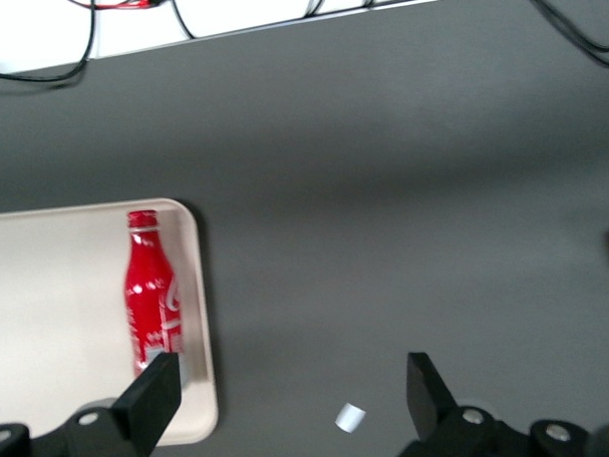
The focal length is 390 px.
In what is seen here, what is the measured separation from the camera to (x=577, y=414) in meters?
0.417

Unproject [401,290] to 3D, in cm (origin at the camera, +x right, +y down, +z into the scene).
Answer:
(10.5, 6.7, 41.7)

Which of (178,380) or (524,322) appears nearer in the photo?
(178,380)

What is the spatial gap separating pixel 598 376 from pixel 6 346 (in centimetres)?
65.4

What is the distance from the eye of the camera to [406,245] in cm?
41.5

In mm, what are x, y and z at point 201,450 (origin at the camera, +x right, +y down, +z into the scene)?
(-115, 248, 431)

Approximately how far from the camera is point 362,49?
1.341ft

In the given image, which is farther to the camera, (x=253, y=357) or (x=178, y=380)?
(x=253, y=357)

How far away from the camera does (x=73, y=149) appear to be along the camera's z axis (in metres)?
0.421

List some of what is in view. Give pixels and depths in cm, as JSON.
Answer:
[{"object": "pale beige tray", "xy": [57, 337], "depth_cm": 43.0}, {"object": "small white scrap", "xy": [350, 418], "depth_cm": 42.5}, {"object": "red coke bottle", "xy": [151, 295], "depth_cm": 39.3}]

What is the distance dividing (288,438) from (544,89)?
472 mm

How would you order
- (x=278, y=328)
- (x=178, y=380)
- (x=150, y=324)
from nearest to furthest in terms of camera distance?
(x=178, y=380) → (x=150, y=324) → (x=278, y=328)

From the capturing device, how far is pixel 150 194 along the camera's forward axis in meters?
0.422

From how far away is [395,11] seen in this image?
407mm

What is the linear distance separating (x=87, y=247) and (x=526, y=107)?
0.498 meters

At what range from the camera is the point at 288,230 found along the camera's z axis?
0.418 metres

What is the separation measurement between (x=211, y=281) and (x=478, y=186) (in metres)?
0.306

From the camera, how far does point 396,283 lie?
41.7 cm
